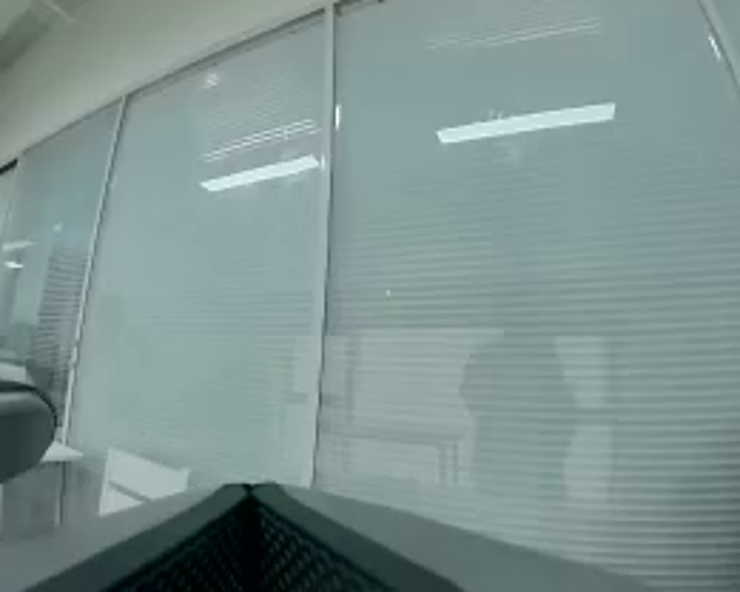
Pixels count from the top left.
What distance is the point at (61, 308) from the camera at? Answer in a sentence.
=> It's 152 centimeters away.
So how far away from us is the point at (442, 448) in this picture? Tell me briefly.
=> Close to 92 centimeters.
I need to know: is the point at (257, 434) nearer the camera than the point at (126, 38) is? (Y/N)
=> Y
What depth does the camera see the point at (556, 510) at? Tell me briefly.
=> Roughly 82 centimeters from the viewpoint.
